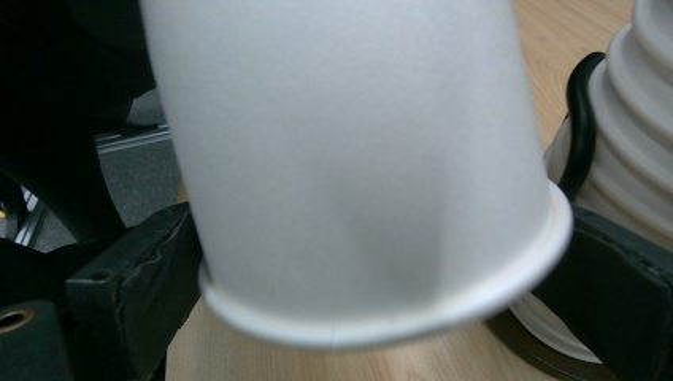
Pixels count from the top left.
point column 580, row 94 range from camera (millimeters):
115
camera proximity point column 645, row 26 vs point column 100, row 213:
point column 645, row 26
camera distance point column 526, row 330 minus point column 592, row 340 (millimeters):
106
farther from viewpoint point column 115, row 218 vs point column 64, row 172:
point column 115, row 218
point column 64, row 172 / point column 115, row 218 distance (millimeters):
97
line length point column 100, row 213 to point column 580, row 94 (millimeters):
491
